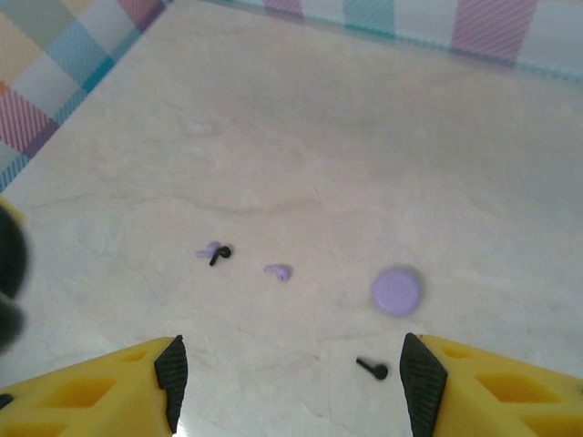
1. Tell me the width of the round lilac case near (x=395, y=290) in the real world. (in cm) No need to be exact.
The round lilac case near (x=395, y=290): about 5 cm.
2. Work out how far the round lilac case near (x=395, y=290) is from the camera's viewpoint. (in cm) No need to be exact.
Looks like 37 cm.
